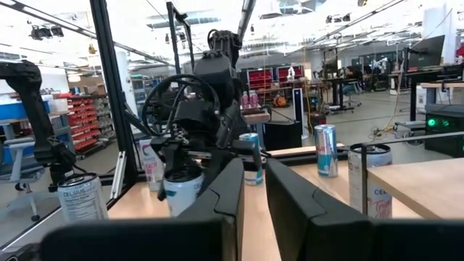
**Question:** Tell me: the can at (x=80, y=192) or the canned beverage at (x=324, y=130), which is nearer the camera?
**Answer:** The closer one is the can.

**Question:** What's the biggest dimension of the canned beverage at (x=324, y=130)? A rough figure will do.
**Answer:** Around 0.14 metres, longest side.

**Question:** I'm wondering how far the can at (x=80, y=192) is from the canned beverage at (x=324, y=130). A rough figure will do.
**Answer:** approx 0.54 metres

